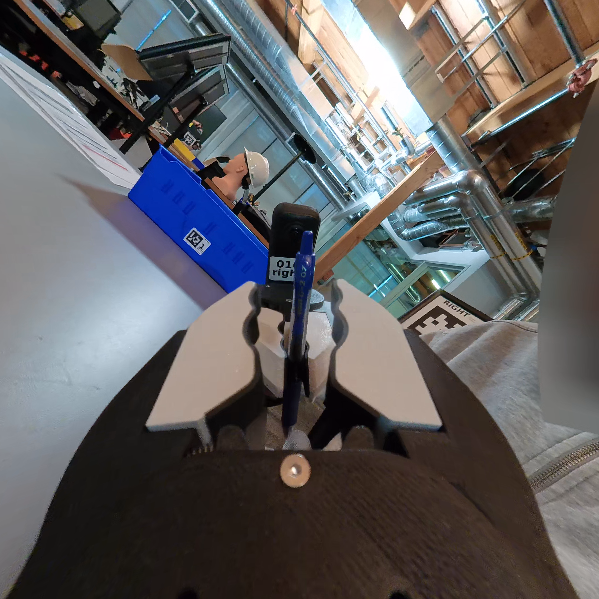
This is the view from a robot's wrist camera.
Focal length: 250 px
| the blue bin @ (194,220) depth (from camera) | 43.7 centimetres. |
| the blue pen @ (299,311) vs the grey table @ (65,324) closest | The blue pen. |
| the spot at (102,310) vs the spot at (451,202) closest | The spot at (102,310). |
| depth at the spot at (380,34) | 208.8 centimetres. |
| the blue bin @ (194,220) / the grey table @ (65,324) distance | 31.8 centimetres. |
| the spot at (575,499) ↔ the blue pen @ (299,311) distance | 23.6 centimetres. |
